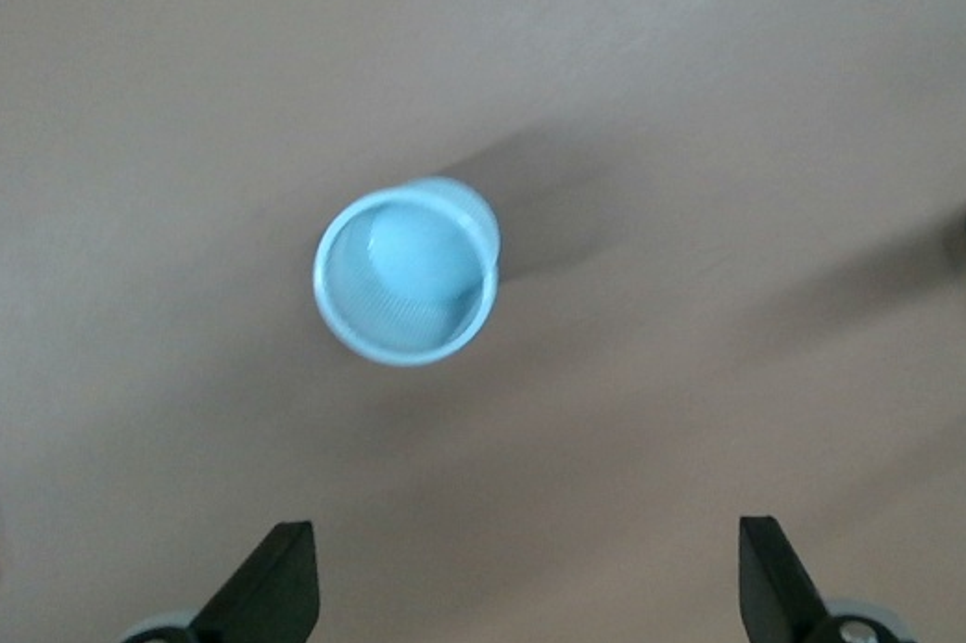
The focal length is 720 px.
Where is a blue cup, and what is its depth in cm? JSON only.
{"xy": [405, 273], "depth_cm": 45.0}
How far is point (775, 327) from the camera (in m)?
0.481
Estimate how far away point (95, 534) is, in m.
0.482
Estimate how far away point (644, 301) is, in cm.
47.1
